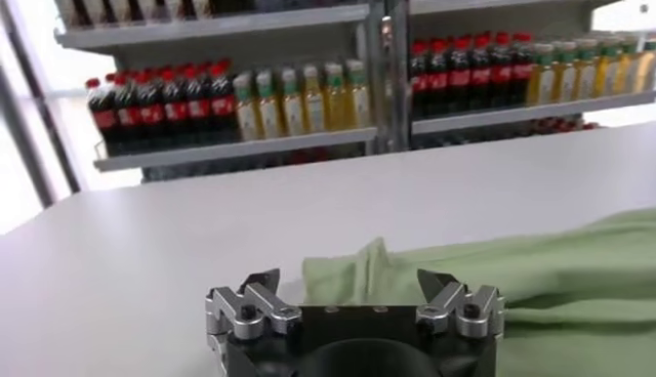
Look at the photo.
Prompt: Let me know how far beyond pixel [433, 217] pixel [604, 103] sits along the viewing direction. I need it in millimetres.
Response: Depth difference is 764 millimetres.

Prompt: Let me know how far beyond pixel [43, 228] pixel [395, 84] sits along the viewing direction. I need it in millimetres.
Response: Depth difference is 520 millimetres.

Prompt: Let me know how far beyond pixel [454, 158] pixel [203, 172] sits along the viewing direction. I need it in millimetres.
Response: Depth difference is 748 millimetres.

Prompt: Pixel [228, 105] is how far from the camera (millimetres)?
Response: I'd say 1037 millimetres.

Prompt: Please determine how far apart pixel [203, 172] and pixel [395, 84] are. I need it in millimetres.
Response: Estimated: 772 millimetres.

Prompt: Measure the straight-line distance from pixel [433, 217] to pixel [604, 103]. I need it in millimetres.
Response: Looks like 1169 millimetres.

